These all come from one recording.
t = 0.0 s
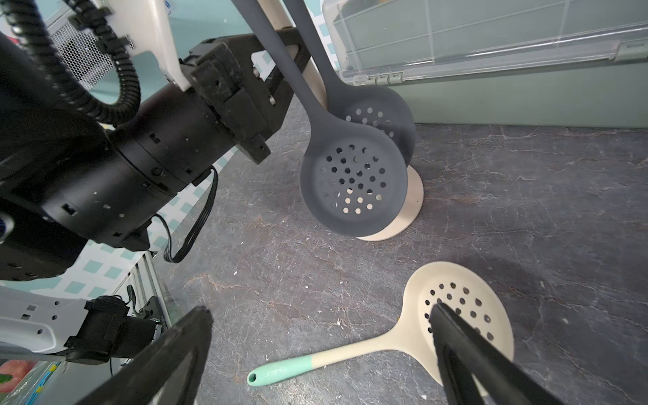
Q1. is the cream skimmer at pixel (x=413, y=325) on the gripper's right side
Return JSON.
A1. {"estimate": true}

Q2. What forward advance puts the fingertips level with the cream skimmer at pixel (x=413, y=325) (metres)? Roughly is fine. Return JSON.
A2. {"estimate_m": 0.10}

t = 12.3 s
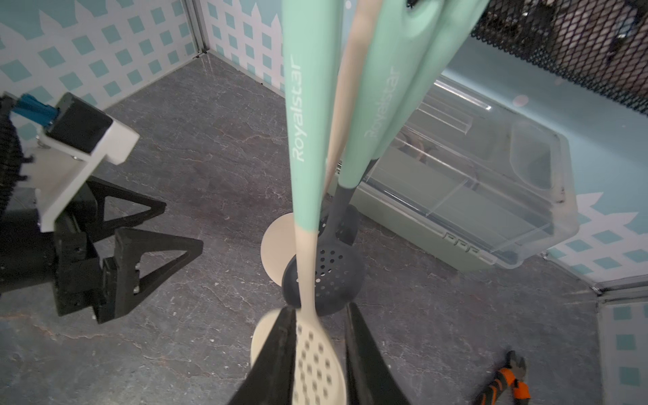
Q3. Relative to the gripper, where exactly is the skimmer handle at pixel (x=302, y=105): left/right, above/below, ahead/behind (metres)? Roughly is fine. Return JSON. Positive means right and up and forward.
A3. {"right_m": -0.01, "up_m": 0.08, "forward_m": 0.02}

